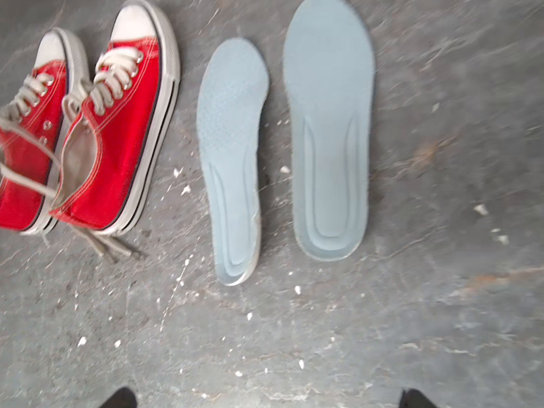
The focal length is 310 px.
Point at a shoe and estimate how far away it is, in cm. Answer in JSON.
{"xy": [25, 127], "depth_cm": 37.9}
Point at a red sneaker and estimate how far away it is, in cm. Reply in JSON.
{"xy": [123, 112], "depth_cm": 31.9}
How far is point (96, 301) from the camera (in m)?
0.35
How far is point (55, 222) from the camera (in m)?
0.40
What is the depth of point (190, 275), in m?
0.32
